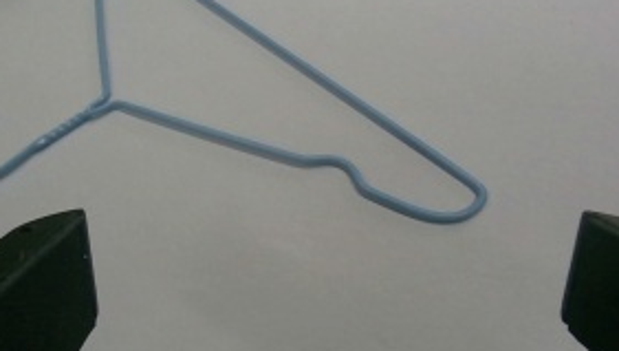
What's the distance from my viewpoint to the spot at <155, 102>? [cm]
29.0 centimeters
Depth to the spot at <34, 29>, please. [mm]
346 millimeters
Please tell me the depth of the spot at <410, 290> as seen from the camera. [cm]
20.6 centimeters
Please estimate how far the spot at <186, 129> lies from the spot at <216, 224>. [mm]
69 millimeters
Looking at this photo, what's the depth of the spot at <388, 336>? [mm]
194 millimeters
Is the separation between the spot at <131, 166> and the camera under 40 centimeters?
Yes
